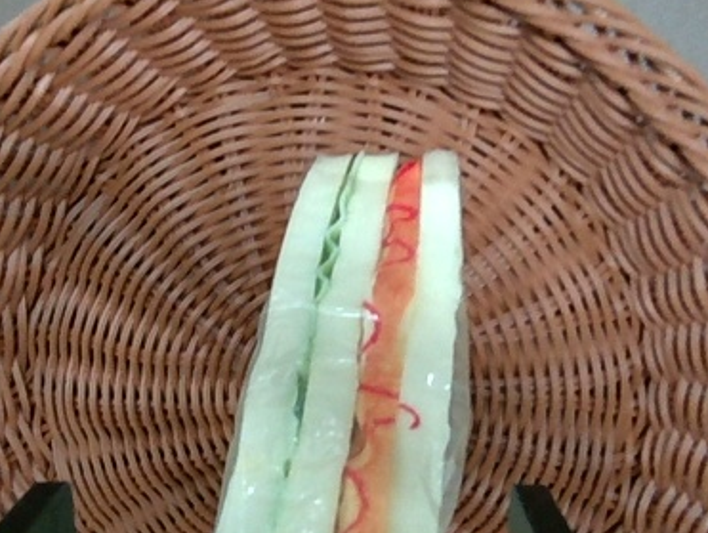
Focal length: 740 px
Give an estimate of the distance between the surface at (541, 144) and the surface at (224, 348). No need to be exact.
Roughly 5 inches
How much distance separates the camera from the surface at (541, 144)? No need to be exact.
Roughly 10 inches
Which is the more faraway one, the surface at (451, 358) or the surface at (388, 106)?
The surface at (388, 106)
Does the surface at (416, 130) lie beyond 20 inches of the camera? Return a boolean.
False
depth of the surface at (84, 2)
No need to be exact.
Roughly 8 inches
